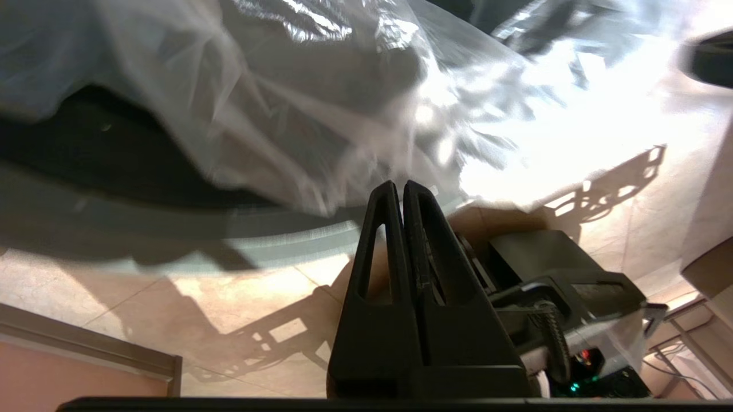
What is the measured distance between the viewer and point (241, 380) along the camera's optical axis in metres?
0.81

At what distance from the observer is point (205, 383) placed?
766mm

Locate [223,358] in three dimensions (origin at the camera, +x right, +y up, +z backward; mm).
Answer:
(-279, -289, -733)

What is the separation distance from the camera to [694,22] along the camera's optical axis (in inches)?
21.75

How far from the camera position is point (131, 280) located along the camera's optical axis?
0.54 metres

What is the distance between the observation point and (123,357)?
60.6cm

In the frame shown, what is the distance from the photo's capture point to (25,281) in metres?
0.48

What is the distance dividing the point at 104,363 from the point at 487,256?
691mm

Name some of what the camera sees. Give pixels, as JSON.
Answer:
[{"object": "bin", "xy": [172, 226]}]

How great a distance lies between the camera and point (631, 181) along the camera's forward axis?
2.555ft

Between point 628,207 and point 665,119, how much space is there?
0.23 m

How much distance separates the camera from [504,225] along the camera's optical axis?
2.396 feet

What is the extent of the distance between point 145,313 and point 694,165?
44.70 inches

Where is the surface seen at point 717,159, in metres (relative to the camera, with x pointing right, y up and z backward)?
(0.800, 0.119, -0.834)

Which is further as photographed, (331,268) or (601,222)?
(601,222)

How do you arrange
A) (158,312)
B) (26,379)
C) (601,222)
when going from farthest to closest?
1. (601,222)
2. (158,312)
3. (26,379)

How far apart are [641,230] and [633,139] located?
374 mm

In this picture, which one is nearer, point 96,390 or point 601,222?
point 96,390
